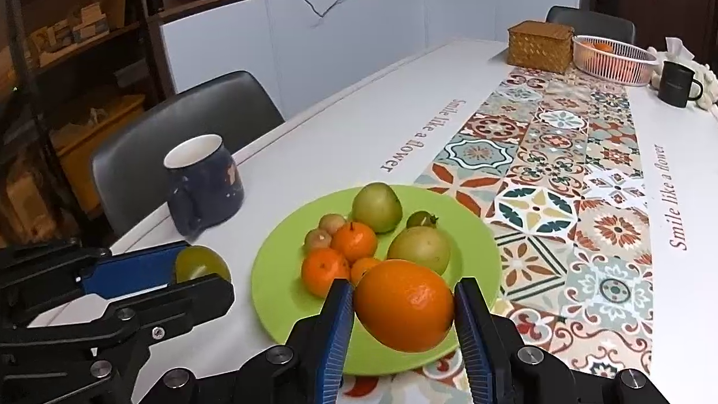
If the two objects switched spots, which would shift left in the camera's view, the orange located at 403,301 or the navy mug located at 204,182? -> the orange
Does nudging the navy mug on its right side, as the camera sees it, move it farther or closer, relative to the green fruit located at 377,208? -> farther
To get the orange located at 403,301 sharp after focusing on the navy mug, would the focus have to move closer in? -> yes
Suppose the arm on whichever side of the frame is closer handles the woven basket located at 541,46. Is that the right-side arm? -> yes
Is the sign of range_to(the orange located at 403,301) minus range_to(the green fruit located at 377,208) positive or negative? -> negative
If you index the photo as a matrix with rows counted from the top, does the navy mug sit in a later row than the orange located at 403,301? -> no
